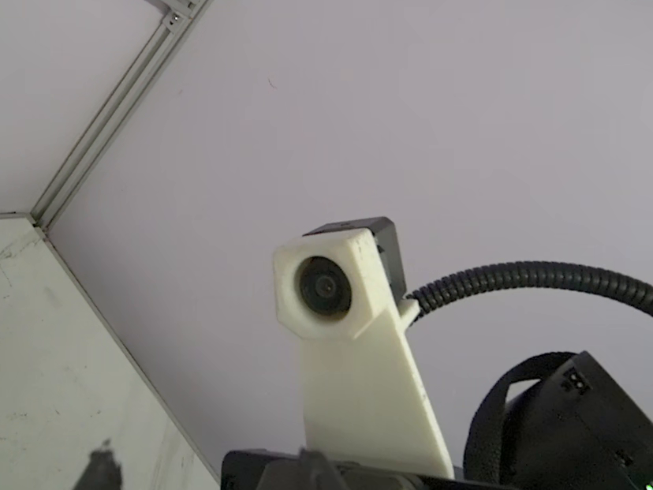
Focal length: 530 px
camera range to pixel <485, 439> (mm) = 251
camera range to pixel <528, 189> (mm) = 651
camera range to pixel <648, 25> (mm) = 606
